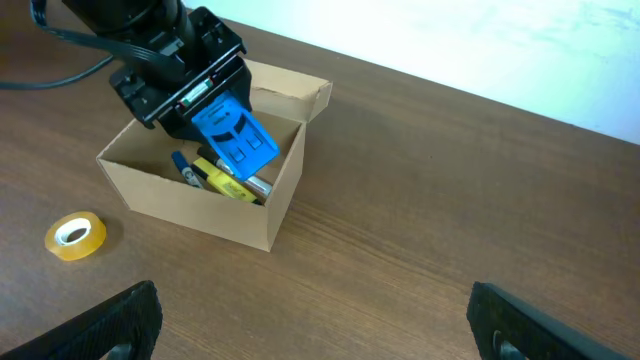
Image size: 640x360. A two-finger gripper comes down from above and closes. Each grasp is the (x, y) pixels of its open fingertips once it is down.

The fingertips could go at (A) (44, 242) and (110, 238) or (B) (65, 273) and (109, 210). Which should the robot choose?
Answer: A

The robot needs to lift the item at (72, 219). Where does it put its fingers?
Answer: [[67, 212], [90, 265]]

